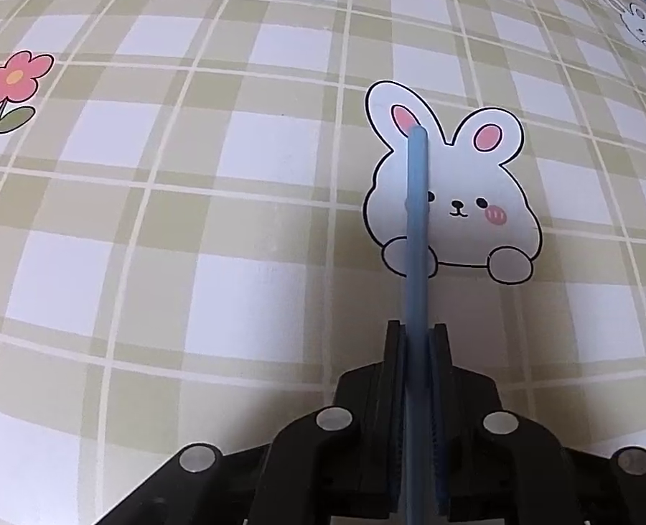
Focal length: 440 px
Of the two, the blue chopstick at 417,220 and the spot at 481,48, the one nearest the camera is the blue chopstick at 417,220.
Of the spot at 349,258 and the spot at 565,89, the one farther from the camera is the spot at 565,89.
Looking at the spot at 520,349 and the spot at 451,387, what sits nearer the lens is the spot at 451,387.
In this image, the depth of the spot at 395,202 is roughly 6.1 in.
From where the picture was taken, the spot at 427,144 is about 6.7 in away.
